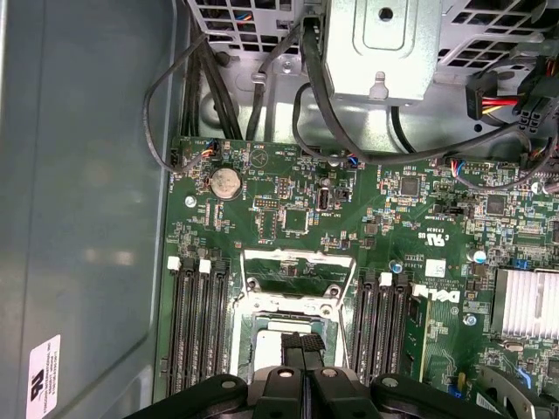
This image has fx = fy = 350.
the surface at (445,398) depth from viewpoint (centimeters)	10
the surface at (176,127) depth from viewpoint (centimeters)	24
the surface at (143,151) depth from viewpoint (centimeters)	20
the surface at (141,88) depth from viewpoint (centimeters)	19
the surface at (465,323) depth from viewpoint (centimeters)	23
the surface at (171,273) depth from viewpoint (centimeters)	22
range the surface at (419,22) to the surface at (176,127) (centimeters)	16
